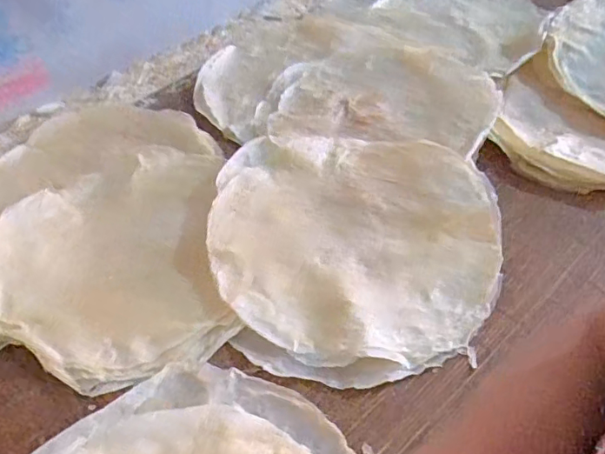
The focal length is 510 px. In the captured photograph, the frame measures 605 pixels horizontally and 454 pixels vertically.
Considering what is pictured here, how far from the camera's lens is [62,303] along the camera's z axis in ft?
1.910

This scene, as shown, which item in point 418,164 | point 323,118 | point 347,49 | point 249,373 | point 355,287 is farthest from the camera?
point 347,49

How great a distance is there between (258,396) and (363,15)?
83.4 cm

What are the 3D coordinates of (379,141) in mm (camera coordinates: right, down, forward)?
(114, -127, 757)

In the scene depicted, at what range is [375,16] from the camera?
1.042 meters

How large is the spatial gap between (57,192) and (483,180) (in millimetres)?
592

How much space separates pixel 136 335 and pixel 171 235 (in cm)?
15.0

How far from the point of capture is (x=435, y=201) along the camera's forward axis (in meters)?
0.648

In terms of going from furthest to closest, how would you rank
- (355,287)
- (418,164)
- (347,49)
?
(347,49)
(418,164)
(355,287)

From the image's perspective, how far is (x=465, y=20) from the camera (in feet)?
3.205

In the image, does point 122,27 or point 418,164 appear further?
point 122,27

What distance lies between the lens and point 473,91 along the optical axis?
77.6cm

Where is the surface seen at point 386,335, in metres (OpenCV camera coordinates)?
(0.088, 0.113, 0.535)

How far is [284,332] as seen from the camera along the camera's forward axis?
550 mm

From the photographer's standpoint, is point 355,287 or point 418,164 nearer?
point 355,287

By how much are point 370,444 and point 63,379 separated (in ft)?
1.028

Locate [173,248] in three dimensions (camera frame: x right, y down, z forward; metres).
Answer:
(-0.162, 0.027, 0.644)

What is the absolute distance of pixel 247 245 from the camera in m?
0.632

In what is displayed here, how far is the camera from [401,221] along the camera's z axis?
645mm

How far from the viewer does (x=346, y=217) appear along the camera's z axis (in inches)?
26.15

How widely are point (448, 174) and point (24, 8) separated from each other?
0.694 meters

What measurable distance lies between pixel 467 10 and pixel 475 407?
817 mm

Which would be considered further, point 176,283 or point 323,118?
point 323,118
